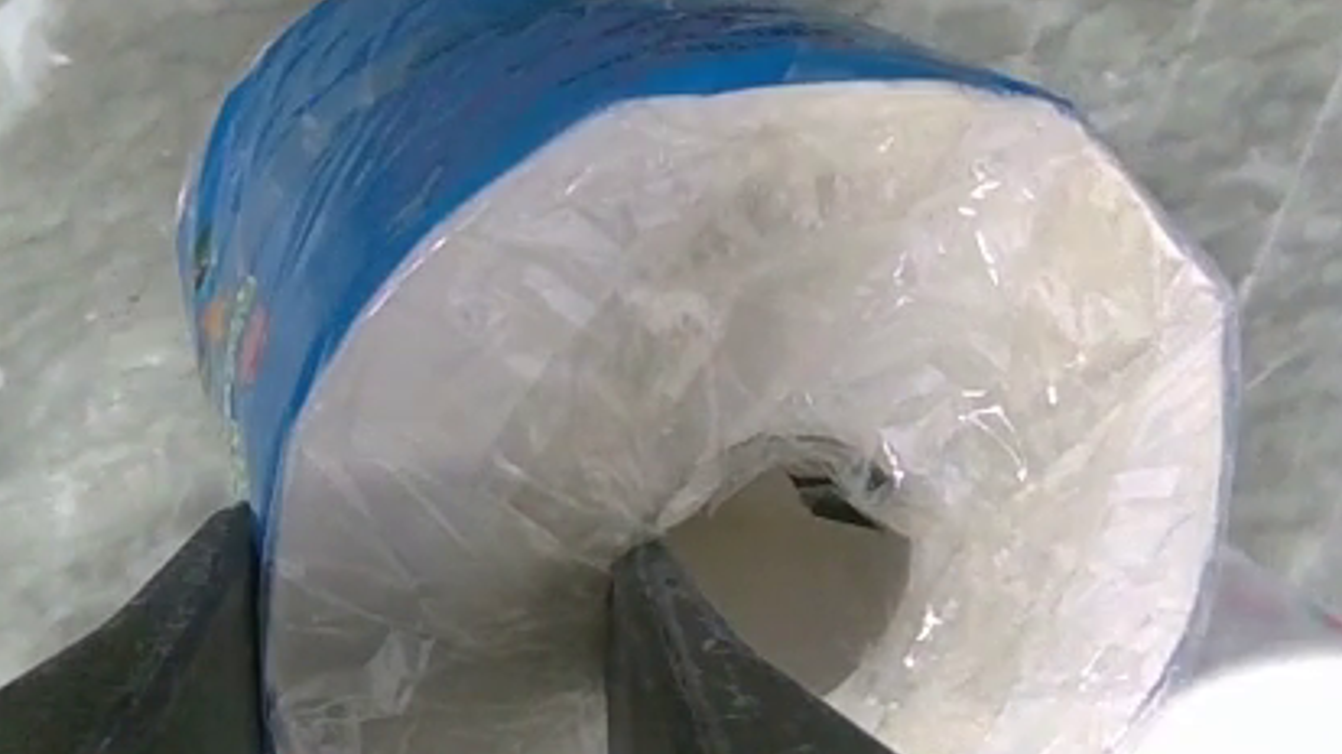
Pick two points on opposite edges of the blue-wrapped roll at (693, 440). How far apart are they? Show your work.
Actual span ≈ 10.0 cm
Endpoints: (260, 520), (1228, 343)
Apparent span = sqrt((1228 - 260)^2 + (520 - 343)^2) = 984 px
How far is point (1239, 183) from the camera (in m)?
0.297
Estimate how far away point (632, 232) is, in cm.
12.5
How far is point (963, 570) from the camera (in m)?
0.151
